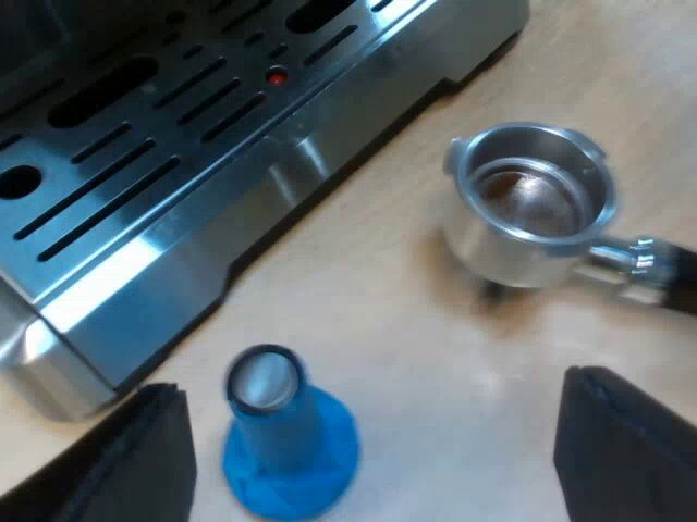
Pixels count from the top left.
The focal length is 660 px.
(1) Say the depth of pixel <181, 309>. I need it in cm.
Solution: It's about 26.2 cm away.
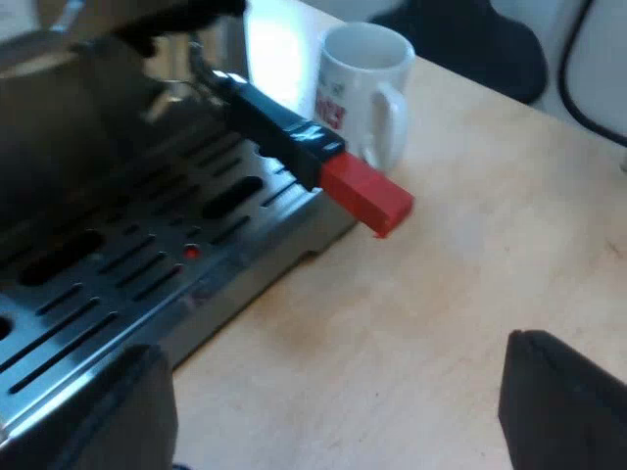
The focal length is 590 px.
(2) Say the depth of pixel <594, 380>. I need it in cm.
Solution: It's about 9.3 cm away.
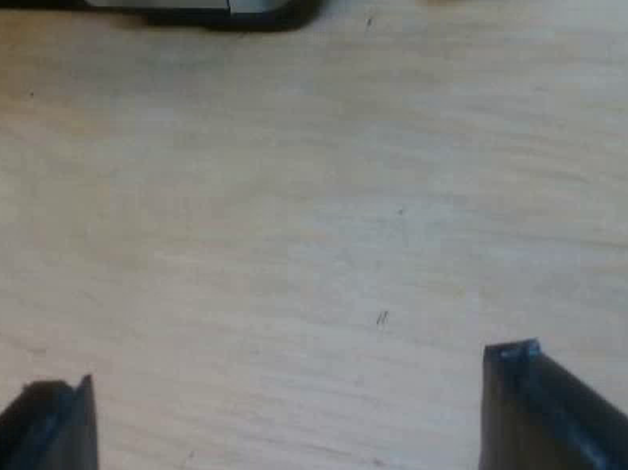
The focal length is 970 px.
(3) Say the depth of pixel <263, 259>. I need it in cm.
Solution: It's about 32.0 cm away.
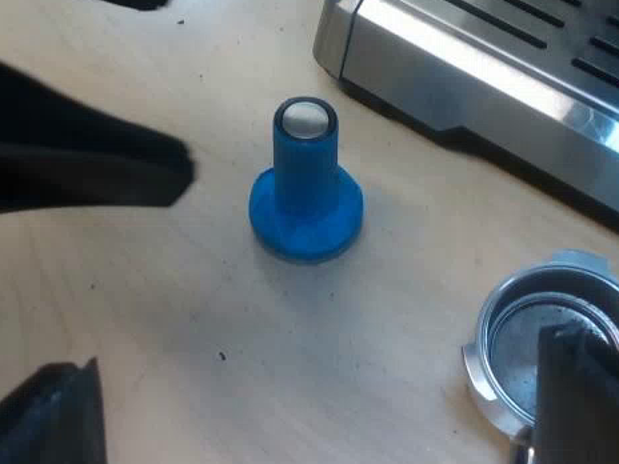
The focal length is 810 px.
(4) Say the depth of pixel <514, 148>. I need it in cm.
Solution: It's about 35.1 cm away.
